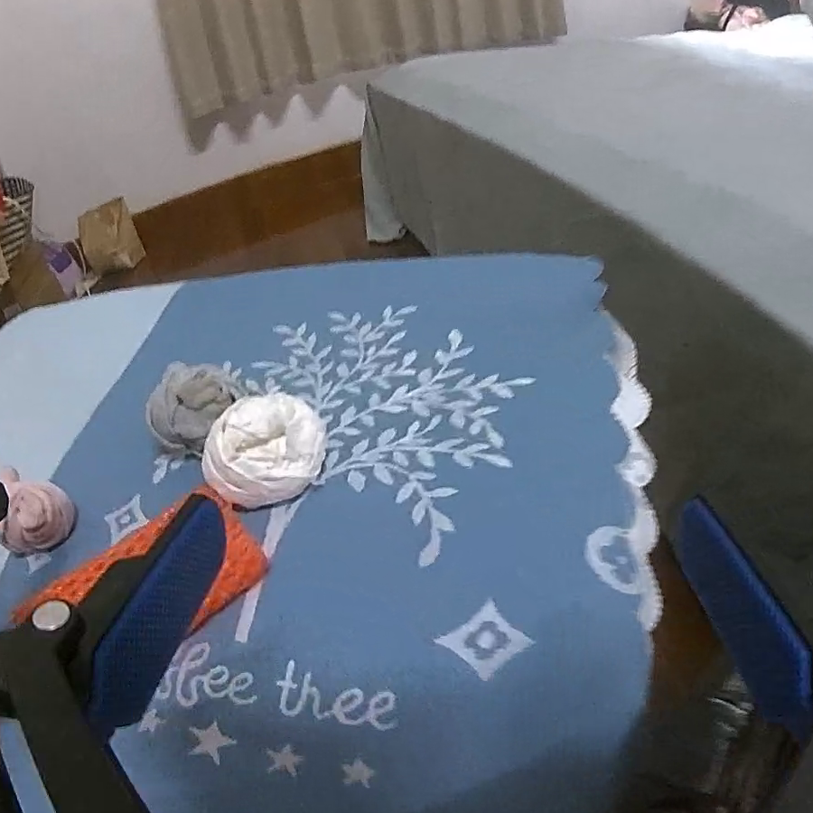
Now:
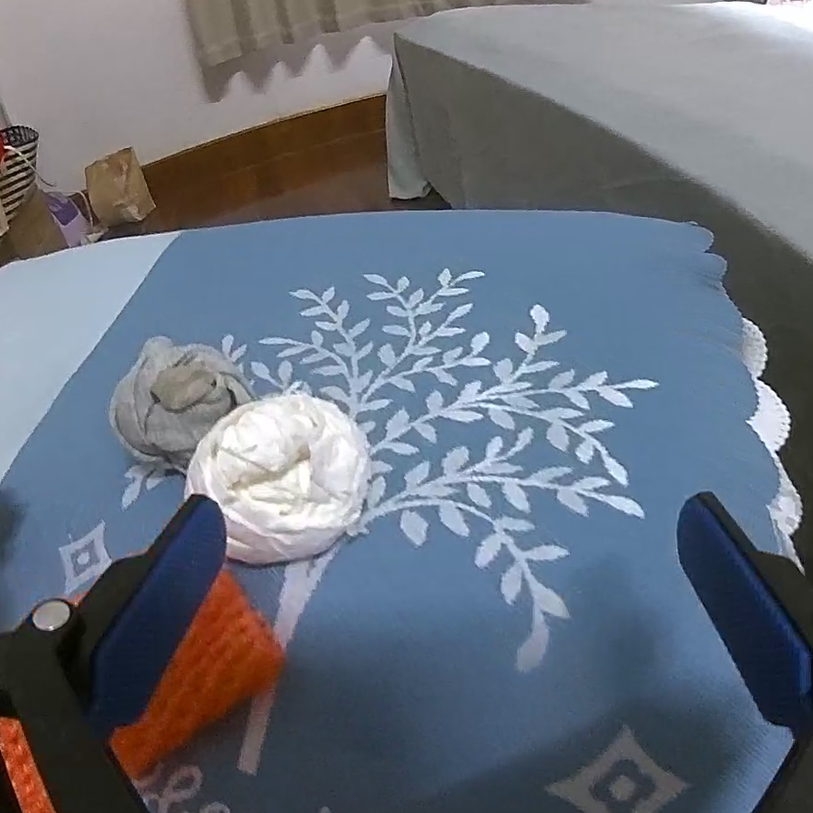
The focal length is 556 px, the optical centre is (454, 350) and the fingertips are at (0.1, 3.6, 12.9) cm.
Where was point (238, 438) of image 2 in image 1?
[239, 418]
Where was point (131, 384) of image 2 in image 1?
[162, 392]
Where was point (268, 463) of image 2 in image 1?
[258, 432]
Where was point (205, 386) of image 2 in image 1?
[215, 391]
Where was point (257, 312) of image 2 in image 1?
[248, 344]
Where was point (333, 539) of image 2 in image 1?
[302, 487]
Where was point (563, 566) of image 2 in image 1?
[453, 500]
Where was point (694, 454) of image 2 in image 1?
[559, 428]
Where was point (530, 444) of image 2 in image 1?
[438, 425]
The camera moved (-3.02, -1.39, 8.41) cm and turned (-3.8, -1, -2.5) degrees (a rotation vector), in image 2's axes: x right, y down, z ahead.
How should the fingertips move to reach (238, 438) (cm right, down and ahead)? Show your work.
Same point in image 1: (239, 418)
Lens distortion: small
With the camera's turn undone = (239, 418) rotated by (3.8, 1, 2.5) degrees = (249, 371)
Disparity in y = 371 - 438 = -67 px
Pixels from centre = 371 - 350 = 21 px
Depth = (focal length * move down - pixels from centre * move ahead) / disparity = (556 * (-1.39) - 21 * 8.41) / (-67) = (-772.84 - 176.61) / (-67) = -949.45 / (-67) = 14.2 cm
Right of the camera ≈ -5.9 cm
Down from the camera ≈ 2.4 cm
From the fingertips = (right, down, depth) - fingertips = (-5.9, 2.4, 14.2) - (0.1, 3.6, 12.9) = (-6.0, -1.2, 1.3) cm
Would closing now pinch that exact spot? no
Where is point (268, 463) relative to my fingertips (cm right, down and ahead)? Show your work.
Same point in image 1: (258, 432)
Lens distortion: small
With the camera's turn undone = (258, 432) rotated by (3.8, 1, 2.5) degrees = (268, 386)
Disparity in y = 386 - 463 = -77 px
Pixels from centre = 386 - 350 = 36 px
Depth = (focal length * move down - pixels from centre * move ahead) / disparity = (556 * (-1.39) - 36 * 8.41) / (-77) = (-772.84 - 302.76) / (-77) = -1075.6 / (-77) = 14.0 cm
Right of the camera ≈ -5.0 cm
Down from the camera ≈ 3.0 cm
From the fingertips = (right, down, depth) - fingertips = (-5.0, 3.0, 14.0) - (0.1, 3.6, 12.9) = (-5.1, -0.6, 1.1) cm
Would closing now pinch that exact spot? no
